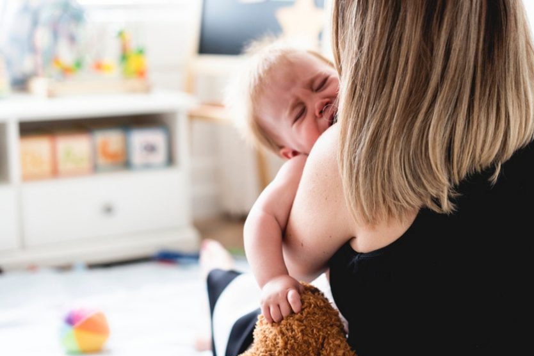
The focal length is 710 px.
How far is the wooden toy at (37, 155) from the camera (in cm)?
232.2
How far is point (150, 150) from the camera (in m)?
2.49
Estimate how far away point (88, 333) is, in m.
1.66
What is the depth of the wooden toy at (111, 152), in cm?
245.9
